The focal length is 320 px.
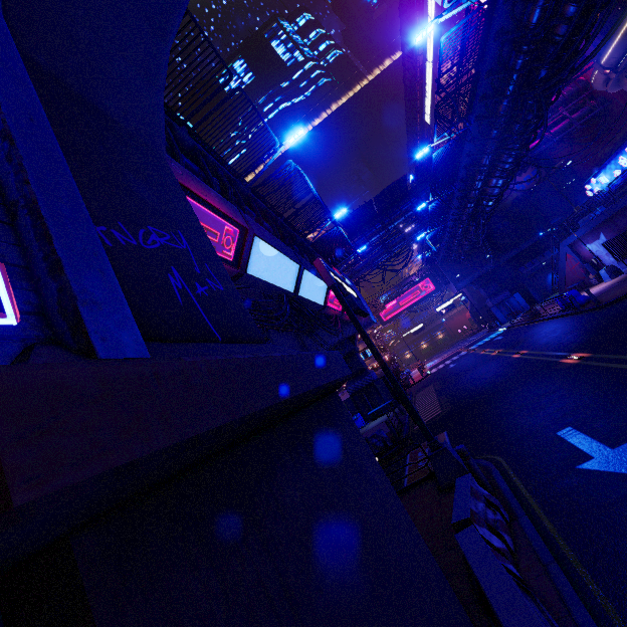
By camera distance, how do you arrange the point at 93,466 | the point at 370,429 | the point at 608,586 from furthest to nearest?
the point at 370,429 > the point at 608,586 > the point at 93,466

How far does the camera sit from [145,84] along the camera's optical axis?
5.44 meters

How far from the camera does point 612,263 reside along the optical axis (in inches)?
1012

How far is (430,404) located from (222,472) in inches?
844

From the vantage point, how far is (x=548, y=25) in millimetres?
12287

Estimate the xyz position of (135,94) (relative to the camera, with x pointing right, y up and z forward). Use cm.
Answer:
(-288, 353, 519)

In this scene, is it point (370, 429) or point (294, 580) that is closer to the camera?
point (294, 580)

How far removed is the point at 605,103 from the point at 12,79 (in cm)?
4792

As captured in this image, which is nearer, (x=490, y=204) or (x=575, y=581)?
(x=575, y=581)

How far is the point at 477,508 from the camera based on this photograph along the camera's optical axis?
17.0ft

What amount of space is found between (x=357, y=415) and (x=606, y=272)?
23020 millimetres

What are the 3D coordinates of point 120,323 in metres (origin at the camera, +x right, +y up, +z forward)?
(-1.27, -0.06, 2.12)

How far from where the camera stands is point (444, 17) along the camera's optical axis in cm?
1139

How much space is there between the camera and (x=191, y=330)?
330cm

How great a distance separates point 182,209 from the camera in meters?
4.97

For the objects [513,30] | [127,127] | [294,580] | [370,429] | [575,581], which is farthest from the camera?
[370,429]

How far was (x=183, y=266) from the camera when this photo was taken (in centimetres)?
393

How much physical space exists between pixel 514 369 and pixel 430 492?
37.4 feet

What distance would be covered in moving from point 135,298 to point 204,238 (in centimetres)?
245

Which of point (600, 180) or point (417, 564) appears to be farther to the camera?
point (600, 180)

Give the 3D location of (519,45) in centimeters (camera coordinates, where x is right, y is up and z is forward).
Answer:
(858, 1114, 1325)

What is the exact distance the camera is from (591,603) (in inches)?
149

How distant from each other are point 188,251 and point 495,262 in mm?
49730
